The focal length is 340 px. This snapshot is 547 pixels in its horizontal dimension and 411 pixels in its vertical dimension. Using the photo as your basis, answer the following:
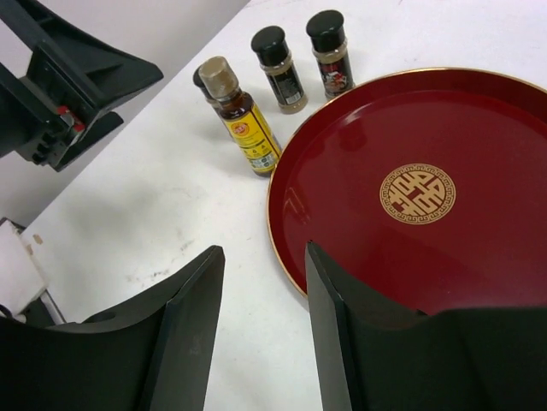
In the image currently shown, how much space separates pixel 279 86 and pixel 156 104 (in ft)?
0.878

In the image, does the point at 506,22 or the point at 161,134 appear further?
the point at 161,134

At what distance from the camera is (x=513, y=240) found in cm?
28.4

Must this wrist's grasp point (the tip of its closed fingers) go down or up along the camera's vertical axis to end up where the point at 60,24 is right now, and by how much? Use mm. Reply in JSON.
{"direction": "up", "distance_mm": 144}

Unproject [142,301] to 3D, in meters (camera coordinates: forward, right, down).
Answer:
(0.085, -0.034, 0.024)

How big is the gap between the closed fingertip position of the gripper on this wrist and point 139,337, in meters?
0.090

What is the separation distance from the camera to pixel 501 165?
32.0 cm

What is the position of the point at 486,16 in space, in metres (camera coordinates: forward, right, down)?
(0.421, 0.269, -0.243)

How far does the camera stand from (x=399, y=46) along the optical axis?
0.448 metres

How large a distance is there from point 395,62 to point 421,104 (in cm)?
8.6

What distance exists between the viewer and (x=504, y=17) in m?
0.411

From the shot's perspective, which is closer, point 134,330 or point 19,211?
point 134,330

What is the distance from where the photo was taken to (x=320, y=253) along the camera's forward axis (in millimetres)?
127

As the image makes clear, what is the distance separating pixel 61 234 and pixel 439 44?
0.587 meters

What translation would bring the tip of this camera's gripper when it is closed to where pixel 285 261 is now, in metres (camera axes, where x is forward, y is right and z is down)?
(0.181, 0.015, 0.033)

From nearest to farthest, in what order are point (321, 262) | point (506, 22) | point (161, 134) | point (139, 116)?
1. point (321, 262)
2. point (506, 22)
3. point (161, 134)
4. point (139, 116)

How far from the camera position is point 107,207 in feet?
1.609

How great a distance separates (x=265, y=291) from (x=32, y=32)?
0.276 meters

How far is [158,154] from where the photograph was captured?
1.676ft

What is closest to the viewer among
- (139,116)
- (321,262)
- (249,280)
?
(321,262)

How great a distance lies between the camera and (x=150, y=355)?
6.7 centimetres

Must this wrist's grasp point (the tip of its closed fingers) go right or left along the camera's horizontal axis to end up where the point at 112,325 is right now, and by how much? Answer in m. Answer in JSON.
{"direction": "left", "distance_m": 0.027}

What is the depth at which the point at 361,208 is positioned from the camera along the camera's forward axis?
0.349m

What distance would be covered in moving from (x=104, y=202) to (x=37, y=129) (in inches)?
11.13

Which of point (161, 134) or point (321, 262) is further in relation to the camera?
point (161, 134)

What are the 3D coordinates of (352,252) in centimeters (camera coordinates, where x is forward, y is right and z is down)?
(32.9, 7.6, 4.3)

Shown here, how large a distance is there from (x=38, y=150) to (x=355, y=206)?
0.287 meters
